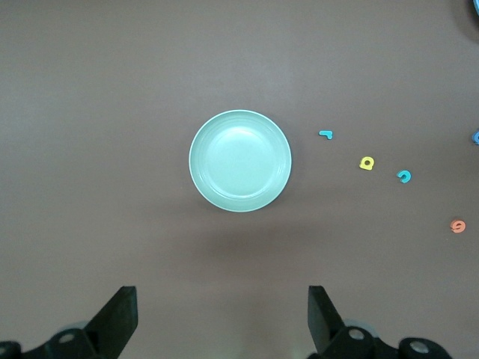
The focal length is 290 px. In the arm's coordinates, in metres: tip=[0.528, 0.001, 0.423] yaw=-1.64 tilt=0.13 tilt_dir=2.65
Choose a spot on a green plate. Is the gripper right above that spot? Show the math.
Green plate: pixel (240, 160)
Where the gripper would land: (247, 170)
Error right in the picture ≈ -0.013 m
Error up in the picture ≈ 0.019 m
Picture right, in the arm's axes = (cos(yaw), sin(yaw)) = (cos(-1.64), sin(-1.64)) = (-0.069, -0.998)
Picture up, in the arm's axes = (-sin(yaw), cos(yaw)) = (0.998, -0.069)
Move = error right × picture right + error up × picture up = -0.013 × (-0.069, -0.998) + 0.019 × (0.998, -0.069) = (0.020, 0.012) m
New position = tip + move = (0.528, 0.001) + (0.020, 0.012) = (0.548, 0.013) m
Length of the move = √(0.020² + 0.012²) = 0.023 m
Lined up (within 0.02 m)? 0.023 ≥ 0.02, so no
